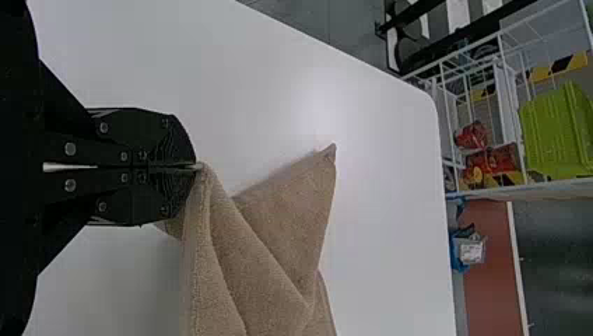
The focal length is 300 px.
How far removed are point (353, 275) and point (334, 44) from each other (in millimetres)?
1559

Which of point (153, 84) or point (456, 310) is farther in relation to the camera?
point (456, 310)

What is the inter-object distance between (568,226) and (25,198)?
4.706 meters

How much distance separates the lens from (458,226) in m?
2.097

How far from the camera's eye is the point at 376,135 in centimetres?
47.0

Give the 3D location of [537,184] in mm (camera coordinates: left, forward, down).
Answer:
(-959, 1192, 69)

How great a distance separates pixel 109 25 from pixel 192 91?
0.090 meters

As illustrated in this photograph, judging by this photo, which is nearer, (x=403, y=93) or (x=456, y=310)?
(x=403, y=93)

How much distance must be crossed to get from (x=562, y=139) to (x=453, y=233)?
0.972 metres

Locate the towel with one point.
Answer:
[259, 237]

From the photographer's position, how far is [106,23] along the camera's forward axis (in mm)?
275

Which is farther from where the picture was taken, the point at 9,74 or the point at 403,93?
the point at 403,93

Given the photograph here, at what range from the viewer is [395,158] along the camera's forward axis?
1.592 ft

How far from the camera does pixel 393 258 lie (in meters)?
0.443

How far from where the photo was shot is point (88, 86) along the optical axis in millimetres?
259

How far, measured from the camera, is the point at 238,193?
0.321 meters

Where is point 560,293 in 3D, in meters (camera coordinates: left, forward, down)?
(-2.601, 2.964, 1.250)

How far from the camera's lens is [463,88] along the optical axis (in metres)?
2.120
